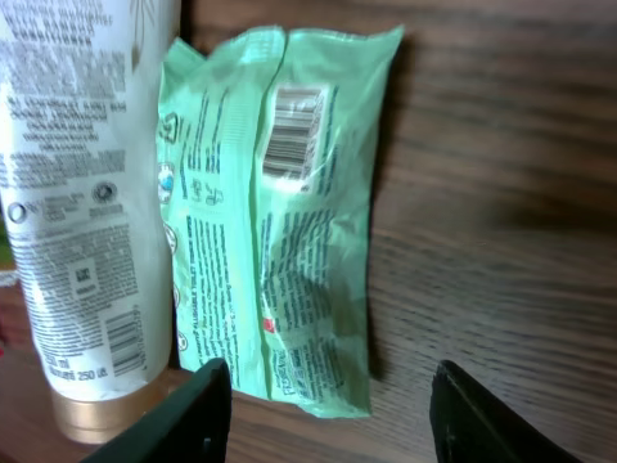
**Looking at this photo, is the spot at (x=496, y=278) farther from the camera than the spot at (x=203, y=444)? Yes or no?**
yes

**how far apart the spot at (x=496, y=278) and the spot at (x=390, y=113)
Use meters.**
0.060

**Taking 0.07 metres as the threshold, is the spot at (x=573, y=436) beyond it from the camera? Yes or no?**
yes

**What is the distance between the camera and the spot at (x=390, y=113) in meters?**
0.124

